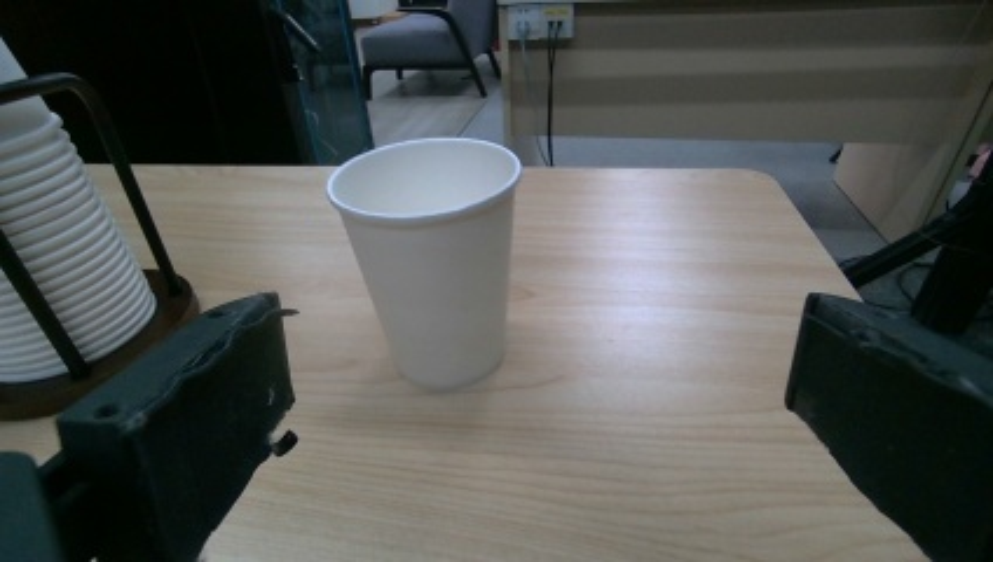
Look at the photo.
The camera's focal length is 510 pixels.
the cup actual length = 10.8 cm.
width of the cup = 6.0 cm.
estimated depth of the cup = 17.7 cm.
